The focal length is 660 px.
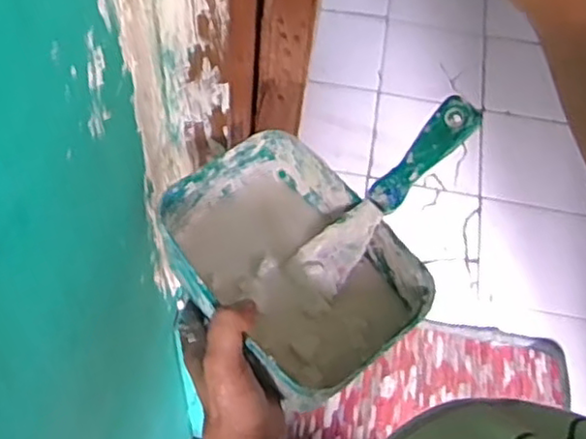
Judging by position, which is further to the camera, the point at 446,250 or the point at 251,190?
the point at 446,250

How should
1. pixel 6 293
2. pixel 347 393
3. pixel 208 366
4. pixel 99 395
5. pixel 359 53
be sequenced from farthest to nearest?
pixel 359 53 > pixel 347 393 > pixel 99 395 > pixel 208 366 > pixel 6 293

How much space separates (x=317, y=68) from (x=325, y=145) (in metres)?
0.28

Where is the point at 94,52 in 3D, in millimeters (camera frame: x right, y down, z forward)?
(-109, -92, 354)

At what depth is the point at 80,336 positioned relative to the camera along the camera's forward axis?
422mm

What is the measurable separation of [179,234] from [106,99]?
185 mm

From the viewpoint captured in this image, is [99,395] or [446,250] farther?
[446,250]

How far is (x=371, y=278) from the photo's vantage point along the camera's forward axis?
533 mm

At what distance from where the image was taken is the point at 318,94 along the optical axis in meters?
2.05

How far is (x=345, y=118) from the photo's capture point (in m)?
2.02

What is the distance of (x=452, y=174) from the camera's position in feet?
6.14

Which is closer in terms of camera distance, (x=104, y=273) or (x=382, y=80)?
(x=104, y=273)

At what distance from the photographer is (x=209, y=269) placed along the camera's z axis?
0.53m

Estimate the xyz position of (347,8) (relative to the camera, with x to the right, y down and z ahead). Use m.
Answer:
(0.162, -0.636, 1.982)

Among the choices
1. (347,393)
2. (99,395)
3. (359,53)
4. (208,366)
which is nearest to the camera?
(208,366)

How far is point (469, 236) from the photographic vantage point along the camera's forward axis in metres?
1.82

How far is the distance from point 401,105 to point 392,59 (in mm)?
142

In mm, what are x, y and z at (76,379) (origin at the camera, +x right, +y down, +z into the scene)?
(-143, 106, 426)

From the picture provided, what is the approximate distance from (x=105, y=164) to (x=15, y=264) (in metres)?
0.13

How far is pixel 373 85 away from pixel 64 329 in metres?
1.75

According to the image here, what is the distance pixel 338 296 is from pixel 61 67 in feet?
0.94

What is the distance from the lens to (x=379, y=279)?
534mm

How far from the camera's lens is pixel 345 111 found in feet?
6.64
